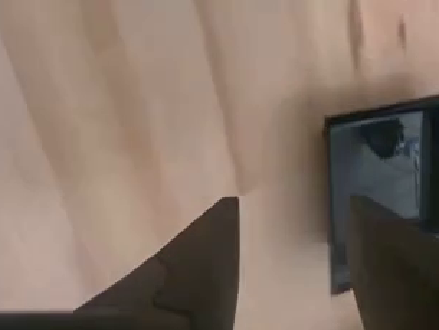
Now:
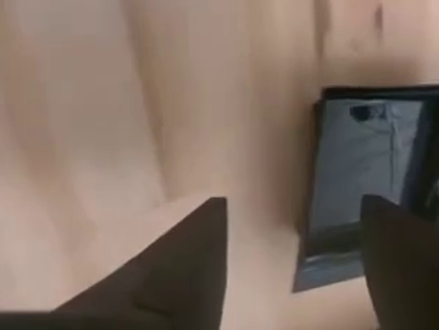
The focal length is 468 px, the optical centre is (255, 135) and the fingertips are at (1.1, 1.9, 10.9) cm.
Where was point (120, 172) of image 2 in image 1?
[201, 168]
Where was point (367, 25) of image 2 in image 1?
[393, 39]
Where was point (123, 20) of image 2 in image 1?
[204, 47]
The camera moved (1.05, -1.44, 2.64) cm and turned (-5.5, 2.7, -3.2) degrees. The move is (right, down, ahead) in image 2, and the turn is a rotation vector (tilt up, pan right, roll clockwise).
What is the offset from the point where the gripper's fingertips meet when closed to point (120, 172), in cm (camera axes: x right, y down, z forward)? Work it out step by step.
Match in image 1: (201, 168)
Lens distortion: small
Corrected for the turn = (201, 168) rotated by (5.5, -2.7, 3.2) degrees = (178, 119)
Disparity in x = 178 − 120 = 58 px
Pixels from centre = 178 − 255 = -77 px
Depth = (focal length × move right − pixels from centre × move ahead) / disparity = (468 × 1.05 − (-77) × 2.64) / 58 = (491.4 − (-203.28)) / 58 = 694.68 / 58 = 12.0 cm
Right of the camera = (x − centre x) × depth / focal length = (120 − 255) × 12.0 / 468 = -3.5 cm
Down from the camera = (y − centre y) × depth / focal length = (172 − 135) × 12.0 / 468 = 0.9 cm
Offset = (right, down, depth) − fingertips = (-3.5, 0.9, 12.0) − (1.1, 1.9, 10.9) = (-4.6, -1.0, 1.1) cm
Between the fingers? maybe
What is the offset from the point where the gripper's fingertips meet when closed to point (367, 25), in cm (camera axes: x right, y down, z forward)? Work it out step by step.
Match in image 1: (393, 39)
Lens distortion: small
Corrected for the turn = (393, 39) rotated by (5.5, -2.7, 3.2) degrees = (379, 0)
Disparity in y = 0 − 25 = -25 px
Pixels from centre = 0 − 135 = -135 px
Depth = (focal length × move down − pixels from centre × move ahead) / disparity = (468 × (-1.44) − (-135) × 2.64) / (-25) = (-673.92 − (-356.4)) / (-25) = -317.52 / (-25) = 12.7 cm
Right of the camera = (x − centre x) × depth / focal length = (367 − 255) × 12.7 / 468 = 3.0 cm
Down from the camera = (y − centre y) × depth / focal length = (25 − 135) × 12.7 / 468 = -3.0 cm
Offset = (right, down, depth) − fingertips = (3.0, -3.0, 12.7) − (1.1, 1.9, 10.9) = (1.9, -4.9, 1.8) cm
Between the fingers? no
